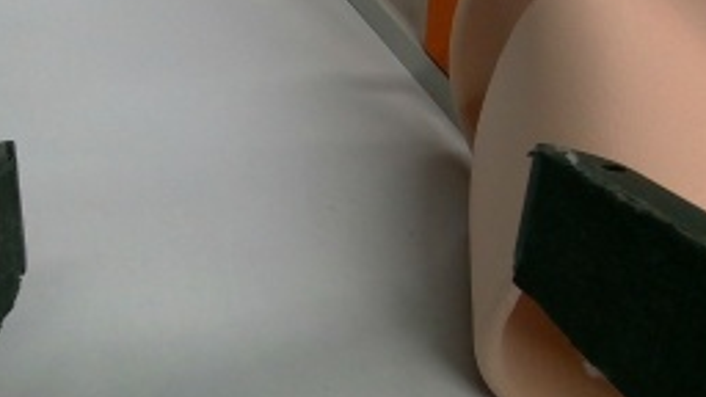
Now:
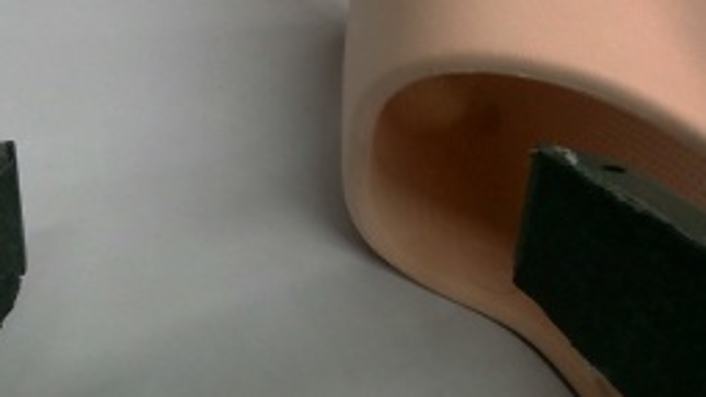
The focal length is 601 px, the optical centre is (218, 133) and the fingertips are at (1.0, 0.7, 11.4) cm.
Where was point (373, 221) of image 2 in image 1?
[500, 373]
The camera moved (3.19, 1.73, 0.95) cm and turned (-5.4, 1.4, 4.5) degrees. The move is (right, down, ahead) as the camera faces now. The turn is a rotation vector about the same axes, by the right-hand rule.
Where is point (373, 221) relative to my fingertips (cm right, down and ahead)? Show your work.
Match in image 1: (500, 373)
Lens distortion: small
Without the rotation = (500, 373) rotated by (5.4, -1.4, -4.5) degrees = (489, 286)
Parallax in x = 489 − 373 = 116 px
Pixels from centre = 489 − 218 = 271 px
Depth = (focal length × move right − pixels from centre × move ahead) ÷ parallax = (601 × 3.19 − 271 × 0.95) ÷ 116 = (1917.19 − 257.45) ÷ 116 = 1659.74 ÷ 116 = 14.3 cm
Right of the camera = (x − centre x) × depth ÷ focal length = (373 − 218) × 14.3 ÷ 601 = 3.7 cm
Down from the camera = (y − centre y) × depth ÷ focal length = (221 − 133) × 14.3 ÷ 601 = 2.1 cm
From the fingertips = (right, down, depth) − fingertips = (3.7, 2.1, 14.3) − (1.0, 0.7, 11.4) = (2.7, 1.4, 2.9) cm
Would the fingertips close on that exact spot? no
